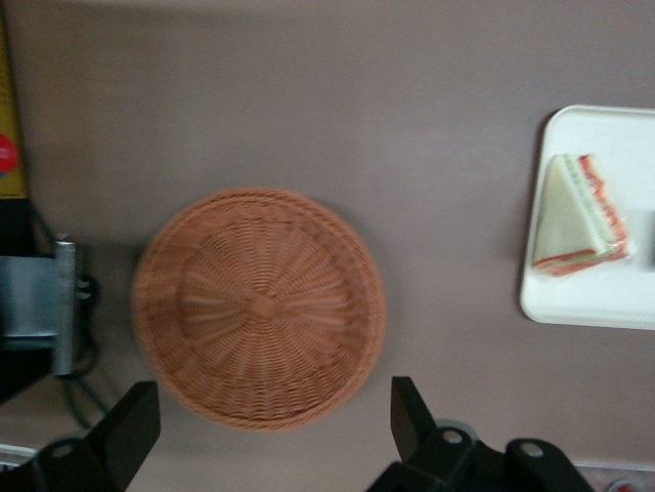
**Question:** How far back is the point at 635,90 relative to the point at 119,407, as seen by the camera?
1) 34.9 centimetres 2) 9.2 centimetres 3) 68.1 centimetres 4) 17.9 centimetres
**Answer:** 1) 34.9 centimetres

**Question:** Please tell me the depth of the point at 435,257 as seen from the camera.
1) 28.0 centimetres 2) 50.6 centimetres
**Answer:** 2) 50.6 centimetres

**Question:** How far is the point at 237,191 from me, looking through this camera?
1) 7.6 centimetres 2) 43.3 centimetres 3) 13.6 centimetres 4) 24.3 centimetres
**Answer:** 2) 43.3 centimetres

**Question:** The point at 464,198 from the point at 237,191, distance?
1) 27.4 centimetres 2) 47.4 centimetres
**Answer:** 1) 27.4 centimetres

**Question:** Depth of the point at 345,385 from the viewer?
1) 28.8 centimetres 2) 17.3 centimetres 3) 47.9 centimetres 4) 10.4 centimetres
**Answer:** 3) 47.9 centimetres

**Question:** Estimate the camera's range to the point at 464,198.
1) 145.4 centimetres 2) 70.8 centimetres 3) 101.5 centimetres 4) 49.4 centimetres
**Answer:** 4) 49.4 centimetres

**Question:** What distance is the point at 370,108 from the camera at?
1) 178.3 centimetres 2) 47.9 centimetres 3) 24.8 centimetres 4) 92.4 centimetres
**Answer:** 2) 47.9 centimetres

